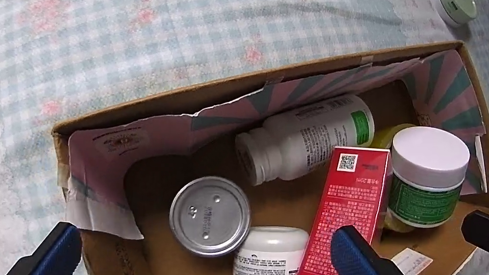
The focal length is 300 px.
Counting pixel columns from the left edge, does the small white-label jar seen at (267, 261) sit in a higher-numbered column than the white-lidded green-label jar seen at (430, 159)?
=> no
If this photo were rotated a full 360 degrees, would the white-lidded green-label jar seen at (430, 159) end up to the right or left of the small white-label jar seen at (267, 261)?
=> right
